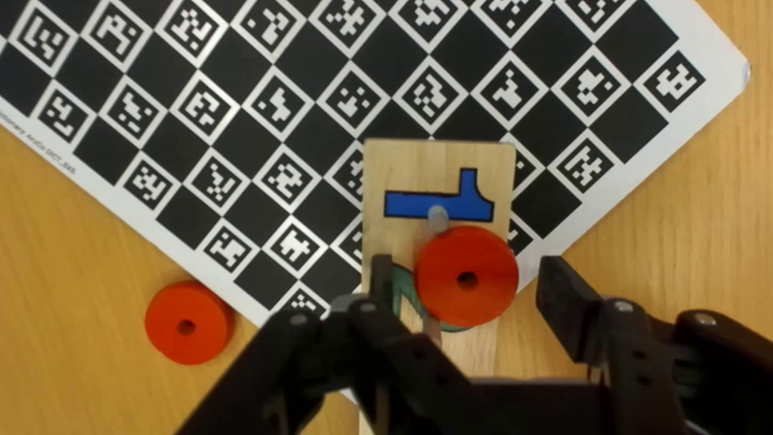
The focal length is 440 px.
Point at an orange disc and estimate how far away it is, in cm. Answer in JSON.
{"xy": [465, 270], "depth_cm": 15.5}
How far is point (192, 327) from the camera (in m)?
0.193
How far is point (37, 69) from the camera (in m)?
0.166
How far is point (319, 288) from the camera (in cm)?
18.4
